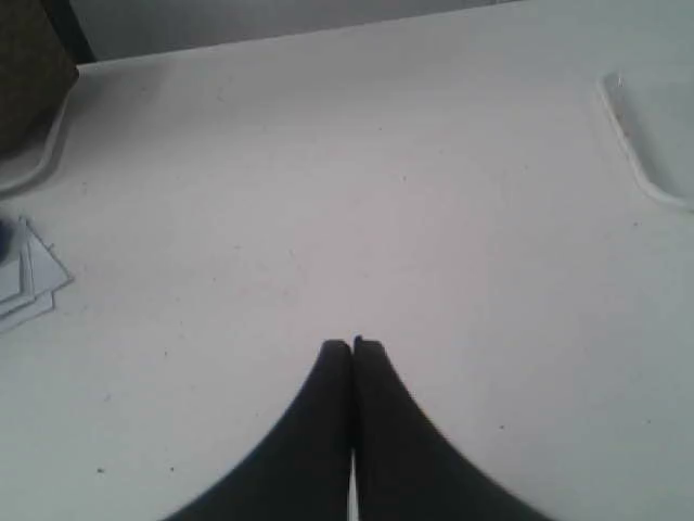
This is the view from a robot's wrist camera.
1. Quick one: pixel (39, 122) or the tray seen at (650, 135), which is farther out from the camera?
Pixel (39, 122).
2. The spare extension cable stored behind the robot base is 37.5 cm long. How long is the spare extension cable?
The spare extension cable is 37.5 cm long.
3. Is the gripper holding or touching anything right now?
No, the gripper doesn't appear to be holding anything.
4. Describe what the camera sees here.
A mostly bare white speckled surface with dark gripper fingers at the bottom, white-rimmed tray-like items at the upper left and right, a brown object at the top left and some flat white pieces at the left edge.
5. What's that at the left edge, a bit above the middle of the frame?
It looks like a few flat white pieces, like paper or card, overlapping each other.
